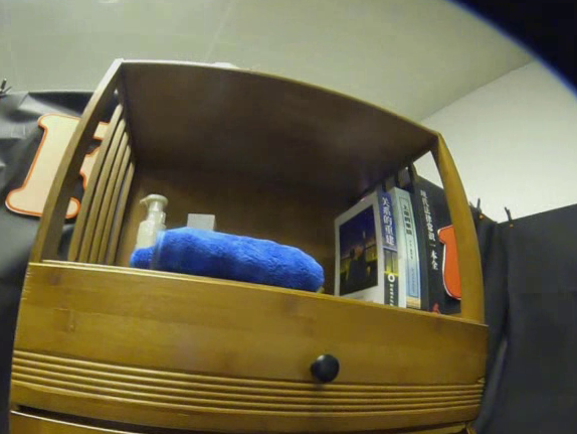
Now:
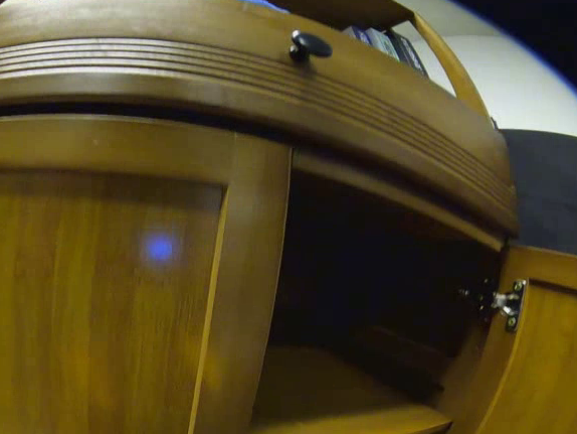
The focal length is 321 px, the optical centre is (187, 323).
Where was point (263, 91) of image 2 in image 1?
[284, 412]
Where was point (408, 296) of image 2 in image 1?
out of view
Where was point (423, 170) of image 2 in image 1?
[388, 424]
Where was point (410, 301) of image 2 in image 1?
out of view
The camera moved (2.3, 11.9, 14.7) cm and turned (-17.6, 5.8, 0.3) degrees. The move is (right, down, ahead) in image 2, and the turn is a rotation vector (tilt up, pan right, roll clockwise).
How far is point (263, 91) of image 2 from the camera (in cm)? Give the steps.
Match in image 1: (284, 412)
Lens distortion: too large to triangulate
Depth ≈ 10.2 cm
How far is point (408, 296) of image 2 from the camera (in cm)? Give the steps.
Match in image 1: out of view, so can't triangulate
Depth ≈ 29.5 cm
